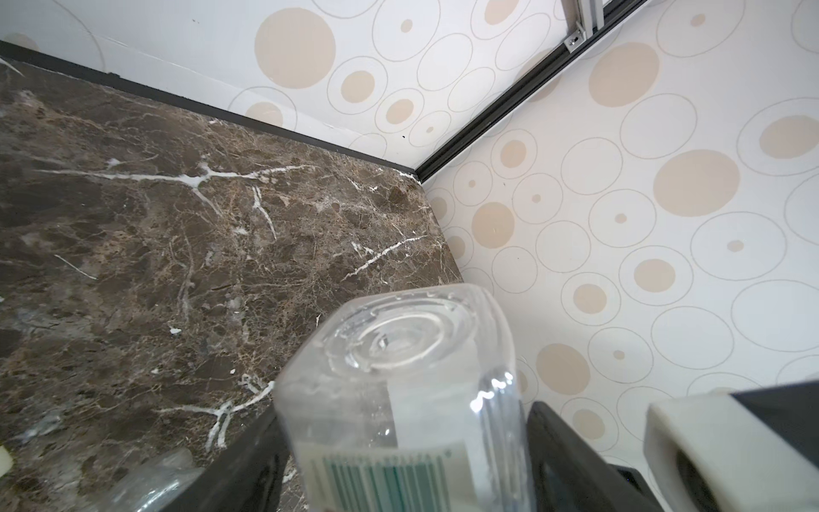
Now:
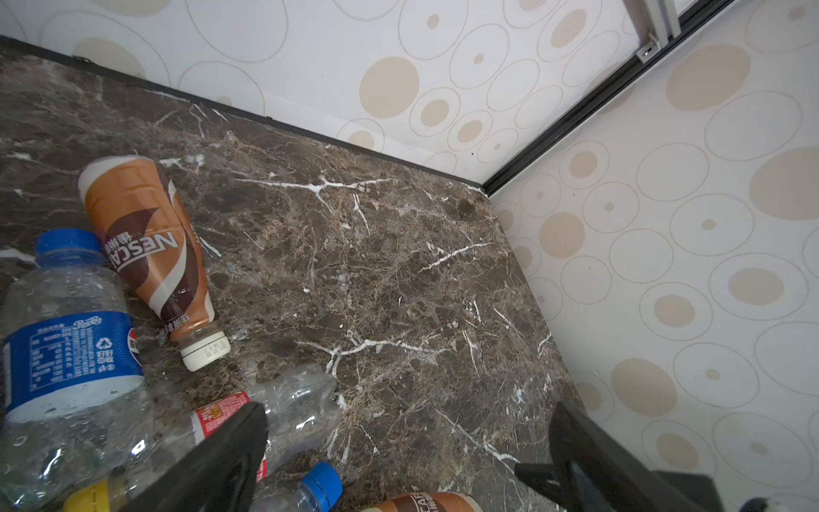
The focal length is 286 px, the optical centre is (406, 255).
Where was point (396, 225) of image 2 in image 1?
[312, 224]
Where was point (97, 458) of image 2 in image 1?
out of view
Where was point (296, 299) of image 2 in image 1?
[157, 347]
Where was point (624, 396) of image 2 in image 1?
[547, 378]
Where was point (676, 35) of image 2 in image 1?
[600, 27]
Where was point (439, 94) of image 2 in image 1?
[362, 64]
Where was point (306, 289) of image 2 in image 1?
[175, 330]
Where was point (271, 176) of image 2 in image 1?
[113, 164]
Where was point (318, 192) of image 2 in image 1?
[196, 186]
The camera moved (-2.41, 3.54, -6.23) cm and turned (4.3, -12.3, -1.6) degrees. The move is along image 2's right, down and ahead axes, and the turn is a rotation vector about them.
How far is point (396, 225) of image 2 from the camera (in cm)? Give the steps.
In image 1: (312, 224)
Lens distortion: small
Corrected for the turn = (312, 224) rotated by (-4.3, 12.3, 1.6) degrees = (377, 245)
Shift in y = 245 - 225 = 20 px
Pixels from centre = 245 - 255 = -10 px
Depth = (focal length · move down - pixels from centre · move ahead) / shift = (286 · 3.54 - (-10) · (-6.23)) / 20 = (1012.44 - 62.3) / 20 = 950.14 / 20 = 47.5 cm
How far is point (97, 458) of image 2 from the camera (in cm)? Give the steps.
In image 1: out of view, so can't triangulate
Estimated depth ≈ 16.1 cm
